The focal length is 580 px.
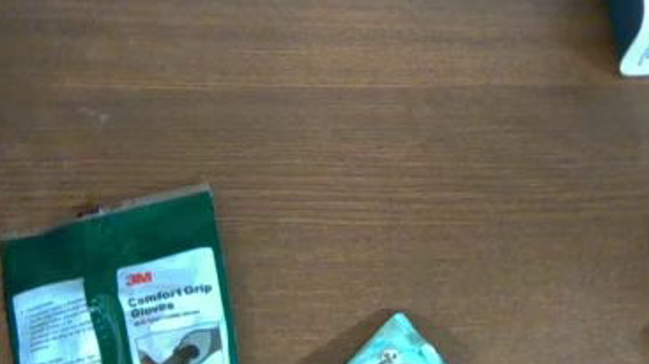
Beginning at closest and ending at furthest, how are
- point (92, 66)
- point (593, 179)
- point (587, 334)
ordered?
1. point (587, 334)
2. point (593, 179)
3. point (92, 66)

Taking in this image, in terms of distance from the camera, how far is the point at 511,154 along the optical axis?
0.406 m

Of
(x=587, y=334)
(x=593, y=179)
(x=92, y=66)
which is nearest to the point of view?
(x=587, y=334)

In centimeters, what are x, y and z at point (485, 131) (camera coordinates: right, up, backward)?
(11.6, 3.6, -41.2)

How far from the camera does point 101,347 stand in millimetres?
342

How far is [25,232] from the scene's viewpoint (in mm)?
384

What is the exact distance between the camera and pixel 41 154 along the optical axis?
404 mm

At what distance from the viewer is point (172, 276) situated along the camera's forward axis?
1.169 ft

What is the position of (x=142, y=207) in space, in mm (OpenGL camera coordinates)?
(-120, -18, -386)

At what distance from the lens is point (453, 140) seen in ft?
1.344

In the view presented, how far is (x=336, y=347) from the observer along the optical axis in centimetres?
35.9

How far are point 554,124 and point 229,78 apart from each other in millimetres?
238

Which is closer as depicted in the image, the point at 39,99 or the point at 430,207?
the point at 430,207

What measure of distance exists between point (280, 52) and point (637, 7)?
0.823 feet

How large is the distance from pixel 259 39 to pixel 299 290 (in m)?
0.189

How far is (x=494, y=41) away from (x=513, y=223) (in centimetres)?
14.3

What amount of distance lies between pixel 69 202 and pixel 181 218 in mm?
78

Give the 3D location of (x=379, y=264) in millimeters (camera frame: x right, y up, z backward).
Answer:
(37, -55, -378)

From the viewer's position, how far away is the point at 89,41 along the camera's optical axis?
0.434 metres

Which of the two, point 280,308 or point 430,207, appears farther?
point 430,207

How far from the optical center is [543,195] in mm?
396

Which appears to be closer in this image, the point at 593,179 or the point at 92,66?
the point at 593,179

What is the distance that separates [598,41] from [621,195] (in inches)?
4.90
